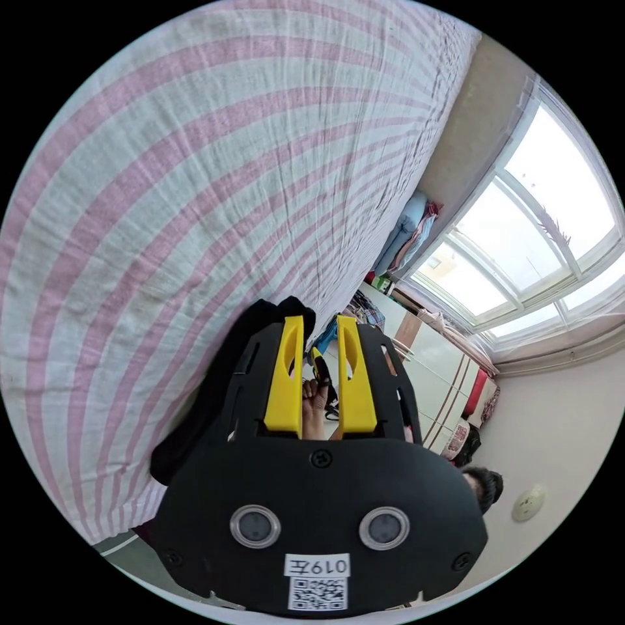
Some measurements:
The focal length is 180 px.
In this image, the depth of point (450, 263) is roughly 196 centimeters.
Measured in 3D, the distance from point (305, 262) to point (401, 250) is 132 centimeters.
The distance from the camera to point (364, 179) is 24 centimeters.
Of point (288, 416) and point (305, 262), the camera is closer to point (288, 416).
